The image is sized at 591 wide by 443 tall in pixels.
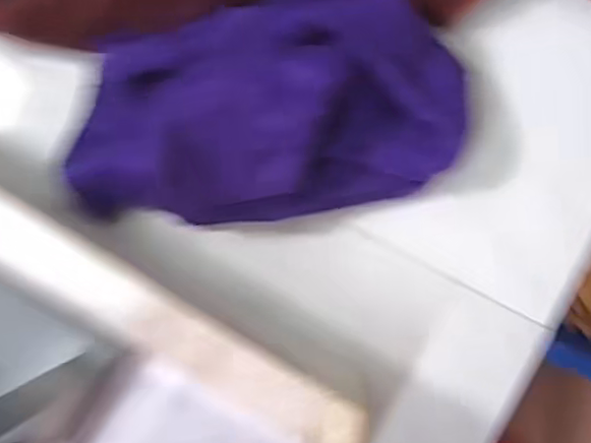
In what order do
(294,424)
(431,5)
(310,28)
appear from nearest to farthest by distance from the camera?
(294,424), (310,28), (431,5)

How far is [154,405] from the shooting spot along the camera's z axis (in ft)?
0.690

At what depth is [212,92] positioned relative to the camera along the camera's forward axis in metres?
0.220

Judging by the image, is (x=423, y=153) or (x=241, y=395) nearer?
(x=241, y=395)

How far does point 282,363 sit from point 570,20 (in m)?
0.198

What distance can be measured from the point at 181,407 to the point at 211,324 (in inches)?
1.18

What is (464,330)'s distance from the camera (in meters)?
0.276

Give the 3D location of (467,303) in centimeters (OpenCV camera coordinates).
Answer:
(7.7, 3.7, 27.6)

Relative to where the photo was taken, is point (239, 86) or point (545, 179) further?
point (545, 179)

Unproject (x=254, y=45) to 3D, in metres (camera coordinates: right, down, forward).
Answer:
(-0.015, -0.064, 0.227)

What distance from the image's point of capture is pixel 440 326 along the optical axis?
276mm

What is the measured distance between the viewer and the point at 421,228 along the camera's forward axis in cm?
27.5

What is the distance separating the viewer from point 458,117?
9.91 inches

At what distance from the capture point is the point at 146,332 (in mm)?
209

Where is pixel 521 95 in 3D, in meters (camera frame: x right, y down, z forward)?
(0.102, -0.057, 0.280)

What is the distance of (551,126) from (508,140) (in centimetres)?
2.0

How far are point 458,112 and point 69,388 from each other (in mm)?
176

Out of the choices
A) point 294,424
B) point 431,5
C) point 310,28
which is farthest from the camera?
point 431,5

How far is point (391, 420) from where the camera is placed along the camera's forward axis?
0.905ft

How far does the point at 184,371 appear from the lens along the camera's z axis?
21.0 cm

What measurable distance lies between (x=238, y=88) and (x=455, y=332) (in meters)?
0.144

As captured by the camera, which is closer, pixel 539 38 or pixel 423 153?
pixel 423 153

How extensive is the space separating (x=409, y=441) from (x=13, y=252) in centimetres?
18.3
